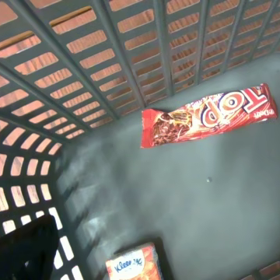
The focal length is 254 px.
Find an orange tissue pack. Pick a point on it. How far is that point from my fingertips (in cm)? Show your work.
Where the fingertips would meet: pixel (173, 229), depth ≈ 9.5 cm
Orange tissue pack: pixel (134, 265), depth ≈ 27.4 cm
Forward = object depth − fingertip depth = 27.4 − 9.5 = 17.9 cm
Right of the fingertips ≈ -4.5 cm
Down from the fingertips ≈ 10.3 cm
Straight-line distance = √(forward² + right² + down²) = √(17.9² + (-4.5)² + 10.3²) = 21.1 cm
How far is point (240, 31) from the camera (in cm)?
24.1
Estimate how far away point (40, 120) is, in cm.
23.5
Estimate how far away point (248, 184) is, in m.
0.31
